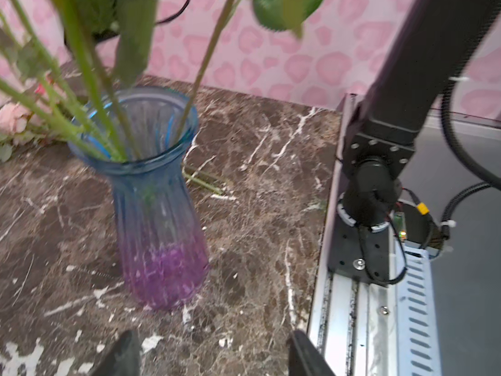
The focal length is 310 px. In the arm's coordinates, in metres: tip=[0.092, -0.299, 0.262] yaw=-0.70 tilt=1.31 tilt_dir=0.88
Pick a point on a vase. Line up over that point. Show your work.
Vase: at (160, 234)
Spot straight below the gripper: below the image
Offset right in the image ≈ -0.052 m
Offset up in the image ≈ 0.139 m
Image right, in the arm's axes = (cos(yaw), sin(yaw)) = (cos(-0.70), sin(-0.70)) = (0.765, -0.644)
Image up, in the arm's axes = (-sin(yaw), cos(yaw)) = (0.644, 0.765)
Move = offset right × image right + offset up × image up = -0.052 × (0.765, -0.644) + 0.139 × (0.644, 0.765) = (0.050, 0.140) m
Goal = tip + move = (0.092, -0.299) + (0.050, 0.140) = (0.142, -0.159) m
Distance to move = √(0.050² + 0.140²) = 0.149 m
Lined up to begin with (within 0.02 m)? 0.149 ≥ 0.02, so no
